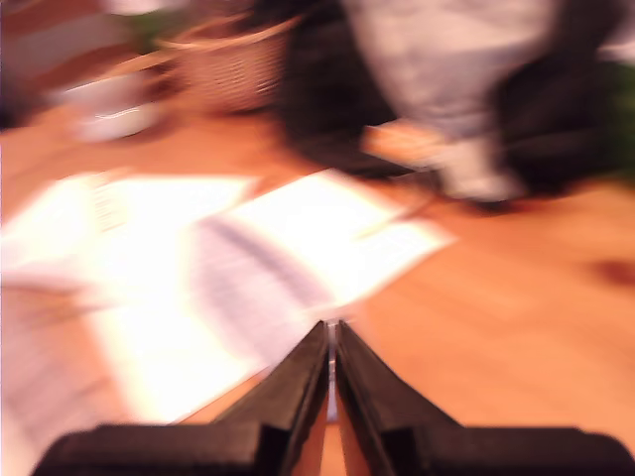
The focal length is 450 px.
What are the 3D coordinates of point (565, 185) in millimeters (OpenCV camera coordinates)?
(249, -56, 467)

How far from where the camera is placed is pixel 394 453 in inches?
2.57

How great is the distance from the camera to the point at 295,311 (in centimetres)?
39.2

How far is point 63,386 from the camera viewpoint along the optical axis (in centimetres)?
36.8

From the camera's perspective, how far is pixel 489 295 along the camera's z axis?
1.227 feet

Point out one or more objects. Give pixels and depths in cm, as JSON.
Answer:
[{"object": "zip bag", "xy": [248, 289], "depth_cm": 42.3}]

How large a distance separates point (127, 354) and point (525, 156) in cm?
41.3

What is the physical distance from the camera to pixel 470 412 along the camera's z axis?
0.298 m

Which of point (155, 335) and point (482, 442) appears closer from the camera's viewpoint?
point (482, 442)

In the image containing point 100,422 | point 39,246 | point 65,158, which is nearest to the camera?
point 100,422

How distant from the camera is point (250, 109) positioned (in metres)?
0.762

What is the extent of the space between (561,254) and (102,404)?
1.313 ft

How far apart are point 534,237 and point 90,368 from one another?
1.342 ft

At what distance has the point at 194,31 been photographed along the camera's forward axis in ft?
2.551

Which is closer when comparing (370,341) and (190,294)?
(370,341)

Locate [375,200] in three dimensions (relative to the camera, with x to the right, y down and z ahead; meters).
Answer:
(0.058, -0.045, 0.505)

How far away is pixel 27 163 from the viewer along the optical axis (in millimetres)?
730

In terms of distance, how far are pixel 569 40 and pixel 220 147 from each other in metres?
0.461
